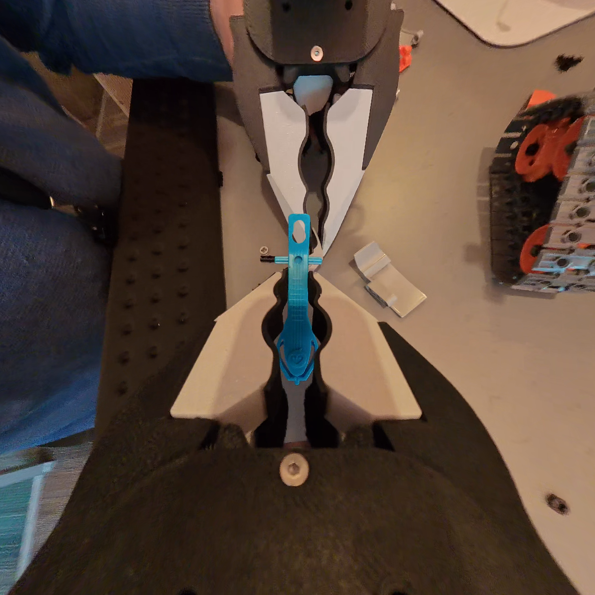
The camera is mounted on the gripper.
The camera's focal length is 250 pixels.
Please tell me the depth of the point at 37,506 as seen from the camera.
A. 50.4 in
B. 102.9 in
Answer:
A. 50.4 in
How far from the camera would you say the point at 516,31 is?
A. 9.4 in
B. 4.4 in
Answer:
A. 9.4 in
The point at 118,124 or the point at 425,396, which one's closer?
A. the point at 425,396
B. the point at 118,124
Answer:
A. the point at 425,396
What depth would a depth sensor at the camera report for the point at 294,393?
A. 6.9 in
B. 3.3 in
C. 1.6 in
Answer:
A. 6.9 in
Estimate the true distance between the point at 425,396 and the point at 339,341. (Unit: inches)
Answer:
1.2 in
